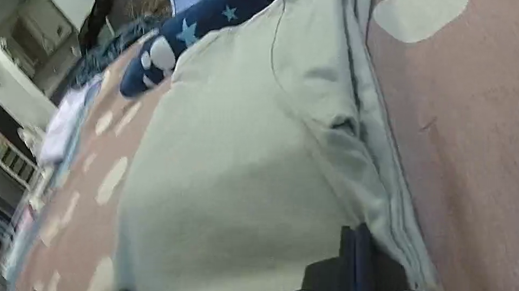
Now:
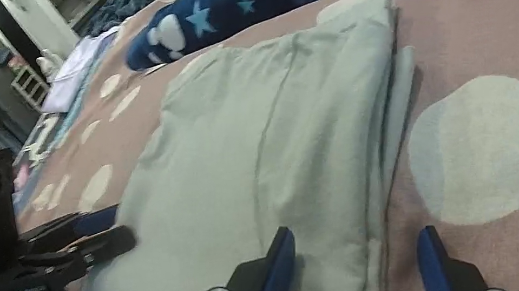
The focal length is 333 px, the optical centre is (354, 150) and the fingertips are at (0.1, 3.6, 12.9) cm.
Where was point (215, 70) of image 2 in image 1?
[218, 44]
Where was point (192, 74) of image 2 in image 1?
[197, 49]
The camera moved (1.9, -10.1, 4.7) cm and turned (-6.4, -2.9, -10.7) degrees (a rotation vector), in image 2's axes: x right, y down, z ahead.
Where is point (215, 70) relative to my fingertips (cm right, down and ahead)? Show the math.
Same point in image 1: (218, 44)
Lens distortion: too large to triangulate
Depth by eye ≈ 25.0 cm
Right of the camera ≈ -11.4 cm
Down from the camera ≈ -6.5 cm
From the fingertips = (right, down, depth) - fingertips = (-11.4, -6.5, 25.0) - (0.1, 3.6, 12.9) = (-11.5, -10.1, 12.1) cm
Is that point where the fingertips would close? no
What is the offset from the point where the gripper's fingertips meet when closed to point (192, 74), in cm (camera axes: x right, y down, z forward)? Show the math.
Same point in image 1: (197, 49)
Lens distortion: too large to triangulate
Depth by eye ≈ 26.4 cm
Right of the camera ≈ -14.3 cm
Down from the camera ≈ -6.7 cm
From the fingertips = (right, down, depth) - fingertips = (-14.3, -6.7, 26.4) - (0.1, 3.6, 12.9) = (-14.4, -10.3, 13.5) cm
Is that point where the fingertips would close? no
